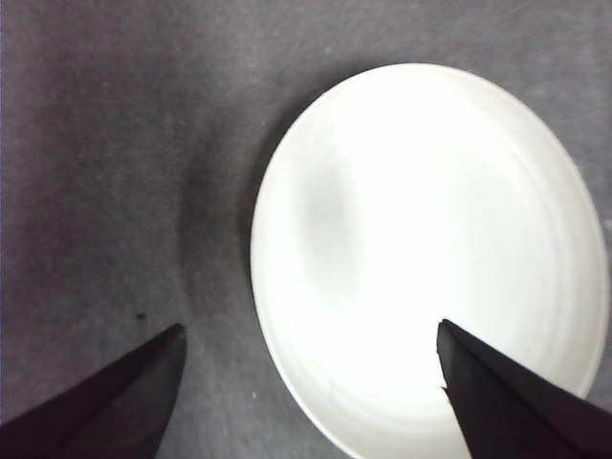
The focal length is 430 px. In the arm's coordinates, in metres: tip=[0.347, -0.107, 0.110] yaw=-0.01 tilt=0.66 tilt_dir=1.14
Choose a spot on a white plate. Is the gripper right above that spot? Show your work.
White plate: pixel (421, 249)
Where the gripper would land: (267, 335)
Error right in the picture ~ 0.088 m
Error up in the picture ~ 0.046 m
Picture right, in the arm's axes = (cos(yaw), sin(yaw)) = (cos(-0.01), sin(-0.01)) = (1.000, -0.010)
Picture up, in the arm's axes = (-sin(yaw), cos(yaw)) = (0.010, 1.000)
Move = error right * picture right + error up * picture up = 0.088 * (1.000, -0.010) + 0.046 * (0.010, 1.000) = (0.088, 0.045) m
Goal = tip + move = (0.347, -0.107) + (0.088, 0.045) = (0.435, -0.062) m
Distance to move = sqrt(0.088**2 + 0.045**2) = 0.099 m
Lined up (within 0.02 m)? 0.099 >= 0.02, so no
